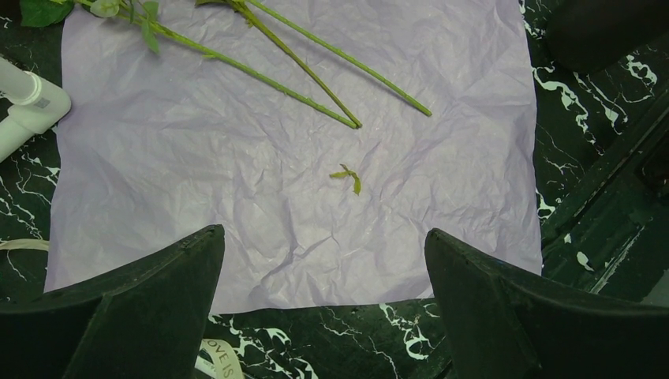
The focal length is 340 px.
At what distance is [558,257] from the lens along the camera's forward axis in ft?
1.316

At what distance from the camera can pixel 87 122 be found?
0.360m

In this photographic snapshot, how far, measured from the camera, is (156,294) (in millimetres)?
91

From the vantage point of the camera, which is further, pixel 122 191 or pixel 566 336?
pixel 122 191

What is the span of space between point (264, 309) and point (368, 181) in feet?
0.587

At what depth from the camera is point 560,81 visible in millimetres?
425

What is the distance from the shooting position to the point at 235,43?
0.385 m

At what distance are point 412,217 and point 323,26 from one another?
24.5 centimetres

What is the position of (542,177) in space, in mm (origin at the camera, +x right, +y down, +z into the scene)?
(260, -19, 410)

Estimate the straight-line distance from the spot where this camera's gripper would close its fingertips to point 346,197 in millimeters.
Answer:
233

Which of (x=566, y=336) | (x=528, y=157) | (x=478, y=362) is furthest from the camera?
(x=528, y=157)

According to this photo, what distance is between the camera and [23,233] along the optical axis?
34.4 cm

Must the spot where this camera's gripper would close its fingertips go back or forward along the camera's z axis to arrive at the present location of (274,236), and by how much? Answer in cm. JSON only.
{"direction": "forward", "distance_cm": 21.8}

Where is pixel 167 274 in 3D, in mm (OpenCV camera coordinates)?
(-46, 23, 97)

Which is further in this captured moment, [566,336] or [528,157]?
[528,157]

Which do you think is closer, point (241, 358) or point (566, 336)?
point (566, 336)

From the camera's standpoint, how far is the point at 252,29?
0.389m

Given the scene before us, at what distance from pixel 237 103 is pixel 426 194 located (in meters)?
0.236

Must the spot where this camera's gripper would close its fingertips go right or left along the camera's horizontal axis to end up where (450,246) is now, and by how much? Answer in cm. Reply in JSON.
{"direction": "right", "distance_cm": 4.5}

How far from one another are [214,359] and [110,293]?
1.017 ft

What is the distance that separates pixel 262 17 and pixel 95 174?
252 millimetres

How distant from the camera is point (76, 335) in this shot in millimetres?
62

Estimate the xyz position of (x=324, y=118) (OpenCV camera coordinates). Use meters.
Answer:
(-0.004, -0.085, 0.388)

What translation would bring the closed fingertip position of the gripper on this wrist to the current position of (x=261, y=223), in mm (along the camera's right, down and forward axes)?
(-70, 15, 218)

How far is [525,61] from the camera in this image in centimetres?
40.9

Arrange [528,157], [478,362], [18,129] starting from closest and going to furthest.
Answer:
1. [478,362]
2. [18,129]
3. [528,157]

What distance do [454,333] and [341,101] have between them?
31.8 cm
